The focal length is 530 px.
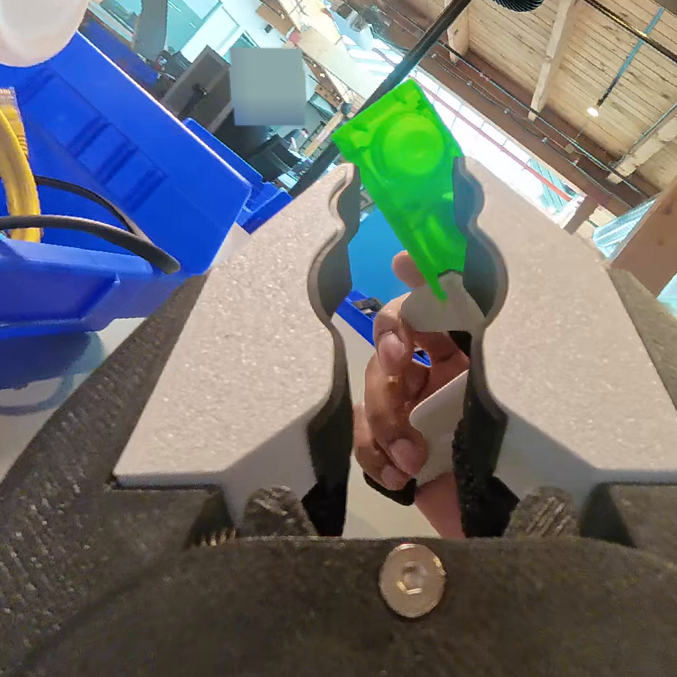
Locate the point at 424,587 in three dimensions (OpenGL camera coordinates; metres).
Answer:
(0.009, -0.023, -0.058)

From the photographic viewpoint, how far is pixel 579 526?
0.07 m

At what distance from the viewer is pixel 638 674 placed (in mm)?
49

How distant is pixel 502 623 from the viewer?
53 millimetres

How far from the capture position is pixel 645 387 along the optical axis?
72 mm

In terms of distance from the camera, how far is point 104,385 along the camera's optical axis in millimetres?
82

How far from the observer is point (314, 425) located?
75 mm

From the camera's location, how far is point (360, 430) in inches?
10.65

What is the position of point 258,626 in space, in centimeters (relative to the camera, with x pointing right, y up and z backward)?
(-0.6, -2.4, -5.6)

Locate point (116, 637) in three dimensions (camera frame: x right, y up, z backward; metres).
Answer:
(-0.018, -0.024, -0.057)

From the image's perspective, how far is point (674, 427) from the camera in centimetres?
6.7

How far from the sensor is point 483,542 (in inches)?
2.28
